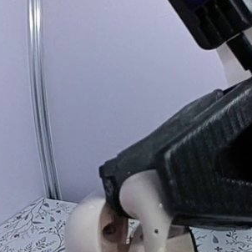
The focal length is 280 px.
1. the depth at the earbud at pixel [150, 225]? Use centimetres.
Around 6.6 centimetres
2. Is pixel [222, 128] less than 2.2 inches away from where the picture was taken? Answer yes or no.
No
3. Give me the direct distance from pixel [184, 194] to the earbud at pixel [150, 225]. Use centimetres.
Around 1.2 centimetres
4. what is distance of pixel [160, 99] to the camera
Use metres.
Around 0.665 metres
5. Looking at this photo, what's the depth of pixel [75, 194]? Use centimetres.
Around 83.2 centimetres
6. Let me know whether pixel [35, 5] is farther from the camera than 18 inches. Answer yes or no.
Yes
